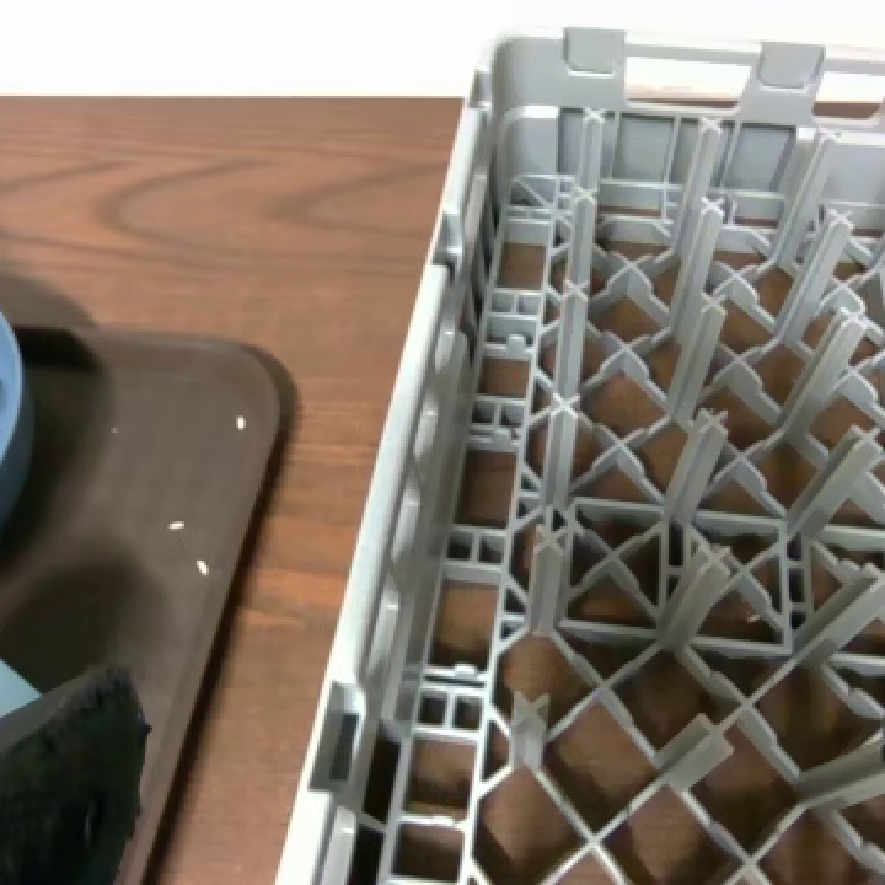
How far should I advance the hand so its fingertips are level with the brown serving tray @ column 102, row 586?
about 21.4 centimetres

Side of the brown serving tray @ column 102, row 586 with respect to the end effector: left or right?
left

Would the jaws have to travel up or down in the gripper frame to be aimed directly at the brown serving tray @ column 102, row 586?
down

